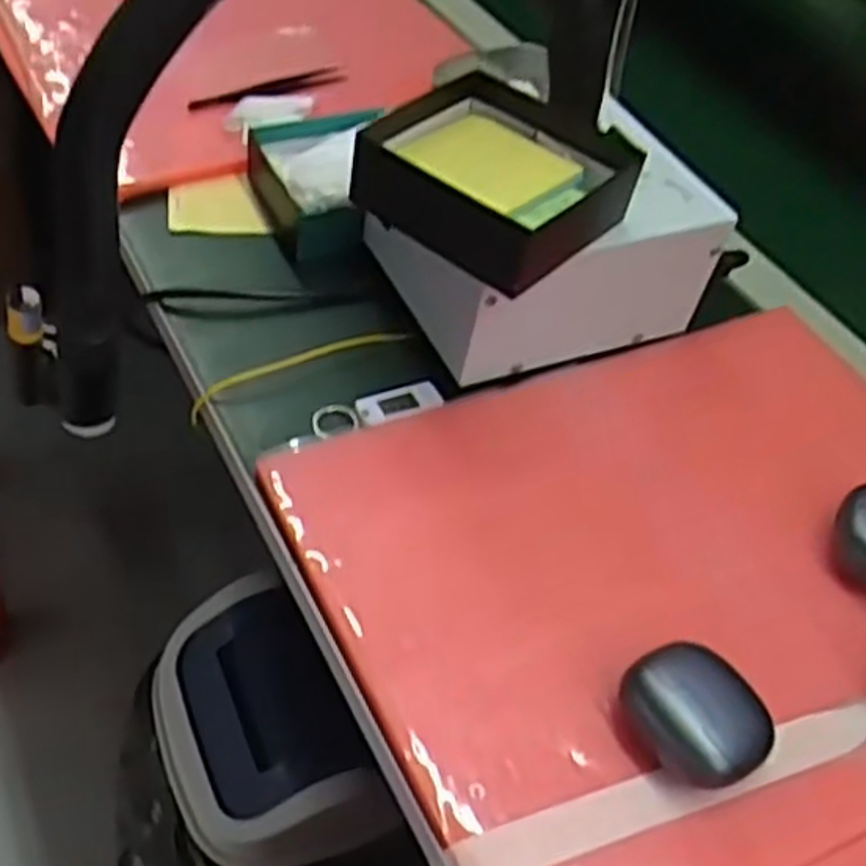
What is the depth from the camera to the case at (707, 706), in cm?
39.3
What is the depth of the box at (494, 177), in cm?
48.8
